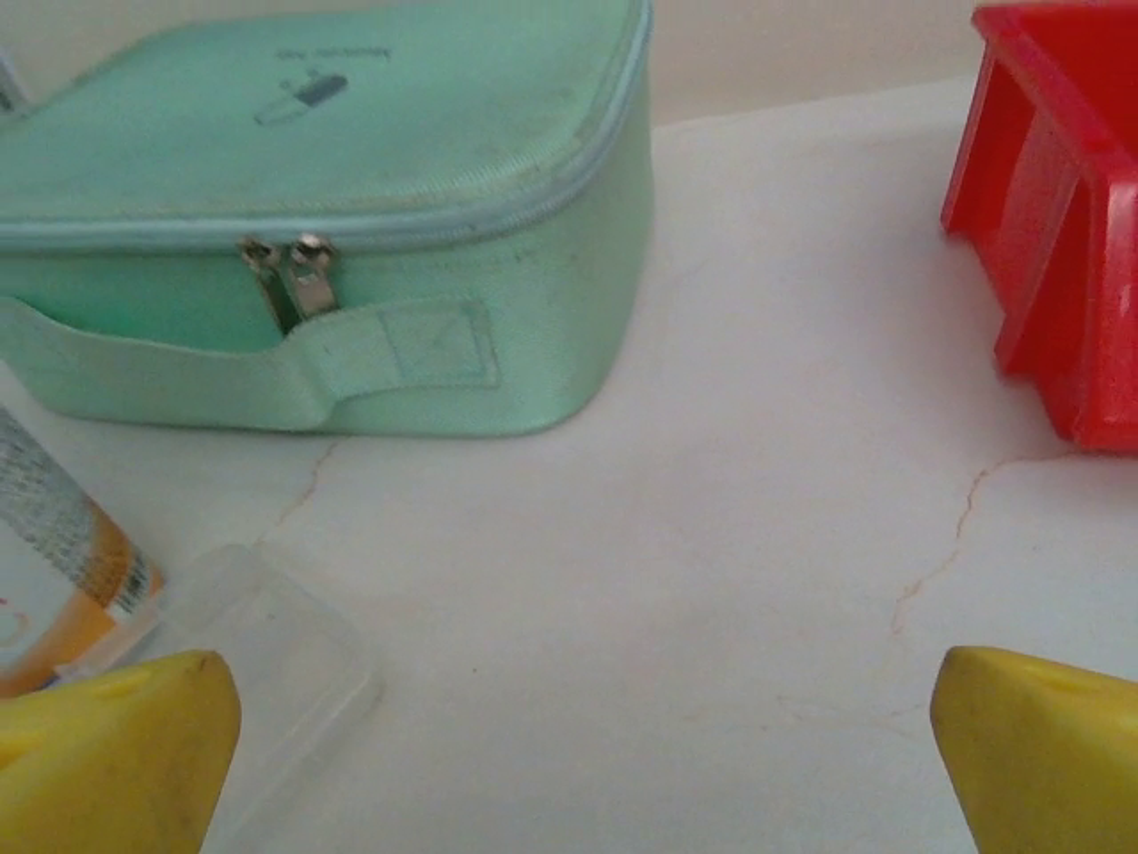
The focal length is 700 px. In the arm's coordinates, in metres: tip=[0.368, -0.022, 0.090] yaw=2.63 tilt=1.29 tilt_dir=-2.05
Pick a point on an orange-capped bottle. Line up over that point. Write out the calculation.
Orange-capped bottle: pixel (54, 570)
Going straight down, the gripper lands: below the image
Offset right in the image ≈ -0.134 m
Offset up in the image ≈ 0.058 m
Image right, in the arm's axes = (cos(yaw), sin(yaw)) = (cos(2.63), sin(2.63)) = (-0.872, 0.490)
Image up, in the arm's axes = (-sin(yaw), cos(yaw)) = (-0.490, -0.872)
Move = offset right × image right + offset up × image up = -0.134 × (-0.872, 0.490) + 0.058 × (-0.490, -0.872) = (0.088, -0.116) m
Goal = tip + move = (0.368, -0.022) + (0.088, -0.116) = (0.456, -0.138) m
Distance to move = √(0.088² + (-0.116)²) = 0.146 m
Lined up before the move (within 0.02 m)? 0.146 ≥ 0.02, so no
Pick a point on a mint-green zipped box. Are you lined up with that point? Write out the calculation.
Mint-green zipped box: pixel (356, 214)
Going straight down, the gripper lands: below the image
Offset right in the image ≈ -0.059 m
Offset up in the image ≈ 0.131 m
Image right, in the arm's axes = (cos(yaw), sin(yaw)) = (cos(2.63), sin(2.63)) = (-0.872, 0.490)
Image up, in the arm's axes = (-sin(yaw), cos(yaw)) = (-0.490, -0.872)
Move = offset right × image right + offset up × image up = -0.059 × (-0.872, 0.490) + 0.131 × (-0.490, -0.872) = (-0.013, -0.143) m
Goal = tip + move = (0.368, -0.022) + (-0.013, -0.143) = (0.355, -0.165) m
Distance to move = √((-0.013)² + (-0.143)²) = 0.144 m
Lined up (within 0.02 m)? 0.144 ≥ 0.02, so no
